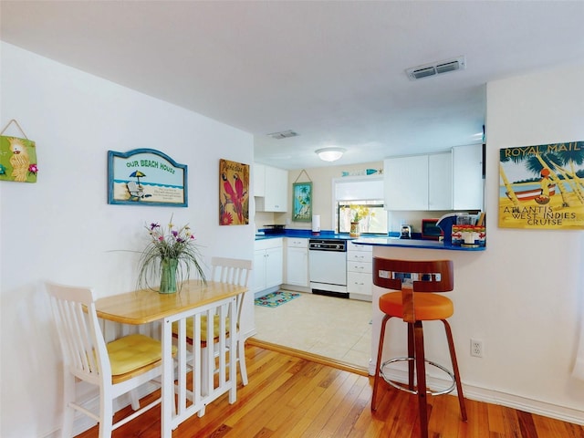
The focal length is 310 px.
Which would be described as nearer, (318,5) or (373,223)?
(318,5)

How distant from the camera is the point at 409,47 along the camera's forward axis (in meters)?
1.67

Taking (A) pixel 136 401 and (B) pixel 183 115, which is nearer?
(A) pixel 136 401

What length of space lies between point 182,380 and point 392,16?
2.23 metres

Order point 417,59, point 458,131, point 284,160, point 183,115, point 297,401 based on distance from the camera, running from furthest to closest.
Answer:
point 284,160
point 458,131
point 183,115
point 297,401
point 417,59

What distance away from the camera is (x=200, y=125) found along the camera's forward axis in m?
2.76

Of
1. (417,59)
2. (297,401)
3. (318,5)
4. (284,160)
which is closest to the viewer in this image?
(318,5)

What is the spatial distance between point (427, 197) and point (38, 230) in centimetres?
424

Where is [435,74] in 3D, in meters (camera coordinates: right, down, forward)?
(0.91, -0.92, 1.96)

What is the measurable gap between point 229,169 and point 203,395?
1.94m

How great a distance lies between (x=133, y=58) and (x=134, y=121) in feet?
1.83

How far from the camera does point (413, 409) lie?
208 centimetres

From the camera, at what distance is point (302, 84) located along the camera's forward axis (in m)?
2.10

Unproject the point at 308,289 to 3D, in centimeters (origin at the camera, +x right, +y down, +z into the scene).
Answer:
(28, 117, 513)

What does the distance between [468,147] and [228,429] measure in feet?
12.7

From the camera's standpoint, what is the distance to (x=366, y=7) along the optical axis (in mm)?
1346

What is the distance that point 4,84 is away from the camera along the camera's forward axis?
163 centimetres

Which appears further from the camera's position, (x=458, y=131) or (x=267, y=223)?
(x=267, y=223)

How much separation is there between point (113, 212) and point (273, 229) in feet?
12.3

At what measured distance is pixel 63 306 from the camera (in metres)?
1.60

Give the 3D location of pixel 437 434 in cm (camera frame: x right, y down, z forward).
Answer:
(86, 127, 182)

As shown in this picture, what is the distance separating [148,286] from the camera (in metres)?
2.31

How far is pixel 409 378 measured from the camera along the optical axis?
7.13ft
